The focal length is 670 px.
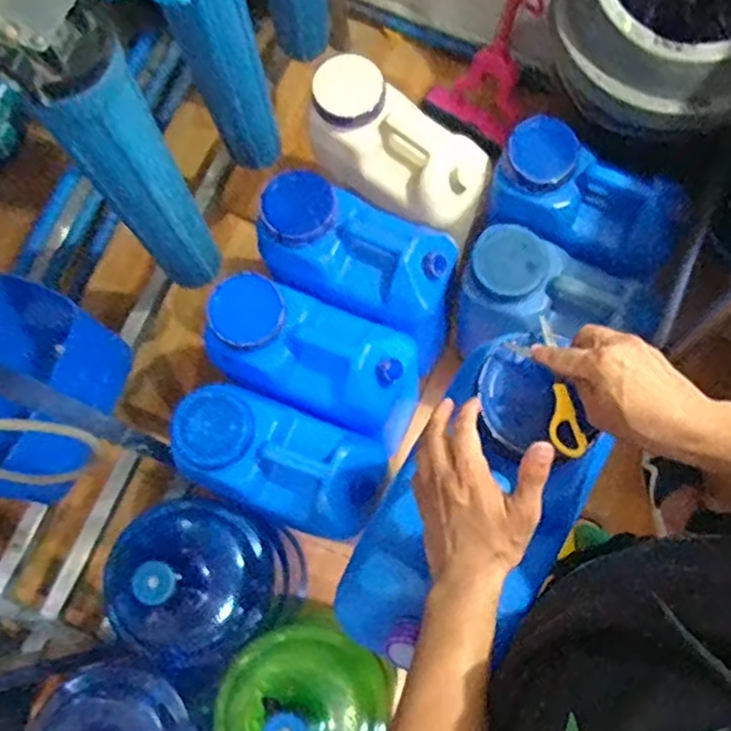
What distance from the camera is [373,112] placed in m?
1.147

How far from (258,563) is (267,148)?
27.17 inches

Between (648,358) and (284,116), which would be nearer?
(648,358)

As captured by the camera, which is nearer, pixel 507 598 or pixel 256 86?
pixel 507 598

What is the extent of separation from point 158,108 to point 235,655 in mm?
1158

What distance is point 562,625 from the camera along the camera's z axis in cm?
38.5

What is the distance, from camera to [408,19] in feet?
5.304

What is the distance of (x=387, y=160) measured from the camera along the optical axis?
1.165 meters

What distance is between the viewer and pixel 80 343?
1.137 meters

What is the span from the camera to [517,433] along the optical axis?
55.8 cm

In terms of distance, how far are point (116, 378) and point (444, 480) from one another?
32.97 inches

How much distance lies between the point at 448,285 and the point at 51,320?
0.652 meters

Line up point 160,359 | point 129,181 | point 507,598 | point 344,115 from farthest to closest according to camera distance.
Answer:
point 160,359 → point 344,115 → point 129,181 → point 507,598

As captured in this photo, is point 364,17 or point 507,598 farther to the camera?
point 364,17

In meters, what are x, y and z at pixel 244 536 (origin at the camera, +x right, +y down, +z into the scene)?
(-0.182, 0.266, 1.023)

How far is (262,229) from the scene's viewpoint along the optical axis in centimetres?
112.1

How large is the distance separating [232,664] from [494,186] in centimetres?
86.5

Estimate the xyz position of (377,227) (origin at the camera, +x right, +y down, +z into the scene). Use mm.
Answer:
(24, -214, 1103)

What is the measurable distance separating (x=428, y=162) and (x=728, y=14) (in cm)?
53.8

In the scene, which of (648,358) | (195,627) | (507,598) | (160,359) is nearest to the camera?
(648,358)

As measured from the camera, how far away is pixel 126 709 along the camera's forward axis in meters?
0.940

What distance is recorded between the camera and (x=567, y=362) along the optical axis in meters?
0.499

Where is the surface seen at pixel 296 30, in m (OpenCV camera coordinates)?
(-0.114, -0.582, 1.280)
